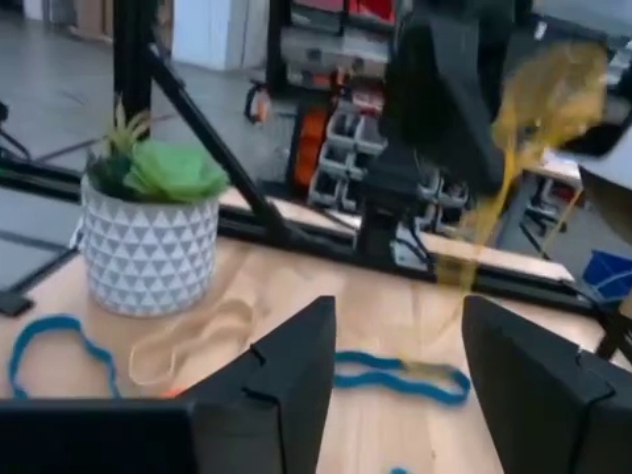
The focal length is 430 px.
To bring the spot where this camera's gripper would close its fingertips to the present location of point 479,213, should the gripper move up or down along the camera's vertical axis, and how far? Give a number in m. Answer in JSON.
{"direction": "up", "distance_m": 0.028}

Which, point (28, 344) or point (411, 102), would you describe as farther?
point (28, 344)

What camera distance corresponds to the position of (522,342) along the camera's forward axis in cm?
7.4

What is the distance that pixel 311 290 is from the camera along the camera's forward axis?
21.72 inches

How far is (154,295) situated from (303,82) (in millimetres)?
311

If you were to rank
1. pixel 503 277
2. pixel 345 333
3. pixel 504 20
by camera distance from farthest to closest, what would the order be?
pixel 503 277 > pixel 345 333 > pixel 504 20

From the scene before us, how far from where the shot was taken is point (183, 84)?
57.5 cm

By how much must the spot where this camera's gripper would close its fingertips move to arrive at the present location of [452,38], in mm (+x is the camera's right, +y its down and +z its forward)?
(33, -97, 55)

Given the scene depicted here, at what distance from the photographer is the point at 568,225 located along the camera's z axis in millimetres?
3539

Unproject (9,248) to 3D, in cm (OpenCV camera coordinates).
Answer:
(-139.2, 5.1, 207.2)

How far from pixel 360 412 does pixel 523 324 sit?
13.17 inches

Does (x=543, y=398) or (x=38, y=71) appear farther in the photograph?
(x=38, y=71)

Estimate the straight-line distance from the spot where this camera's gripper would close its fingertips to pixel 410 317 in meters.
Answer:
0.446

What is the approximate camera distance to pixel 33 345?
1.306ft

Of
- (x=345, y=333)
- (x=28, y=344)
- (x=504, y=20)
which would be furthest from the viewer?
(x=345, y=333)

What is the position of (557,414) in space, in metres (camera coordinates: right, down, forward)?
(0.037, 0.027, 0.062)

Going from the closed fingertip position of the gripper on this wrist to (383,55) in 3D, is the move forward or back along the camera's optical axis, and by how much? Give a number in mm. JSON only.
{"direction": "forward", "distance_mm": 80}

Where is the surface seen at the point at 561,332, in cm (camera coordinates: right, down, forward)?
(34.1, 13.2, 55.9)

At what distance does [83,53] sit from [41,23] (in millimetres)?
751

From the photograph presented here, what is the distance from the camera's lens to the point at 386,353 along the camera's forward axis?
0.467 meters

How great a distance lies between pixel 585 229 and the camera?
3512 mm

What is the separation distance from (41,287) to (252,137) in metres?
3.312

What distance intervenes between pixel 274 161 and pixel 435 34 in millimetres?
3073

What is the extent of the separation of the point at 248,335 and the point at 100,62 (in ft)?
19.536

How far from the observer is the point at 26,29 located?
19.300 feet

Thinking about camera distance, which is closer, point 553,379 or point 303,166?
point 553,379

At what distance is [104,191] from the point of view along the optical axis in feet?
1.355
